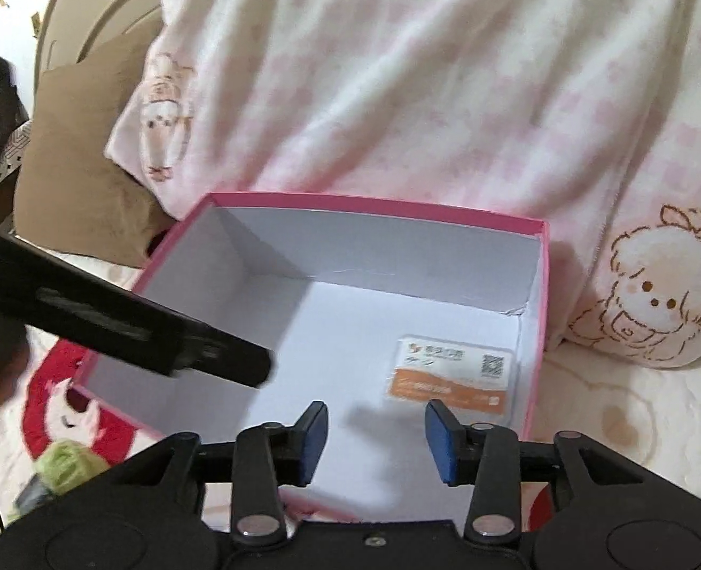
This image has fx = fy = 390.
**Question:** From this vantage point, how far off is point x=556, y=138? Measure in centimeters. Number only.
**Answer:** 21.0

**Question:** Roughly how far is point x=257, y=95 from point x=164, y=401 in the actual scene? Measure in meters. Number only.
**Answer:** 0.281

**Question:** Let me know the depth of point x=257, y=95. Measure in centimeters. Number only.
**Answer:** 30.5

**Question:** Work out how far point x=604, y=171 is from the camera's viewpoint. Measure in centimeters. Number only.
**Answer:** 20.4

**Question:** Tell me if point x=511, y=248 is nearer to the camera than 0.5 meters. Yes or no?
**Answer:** Yes

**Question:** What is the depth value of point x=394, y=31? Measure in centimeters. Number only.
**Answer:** 23.3

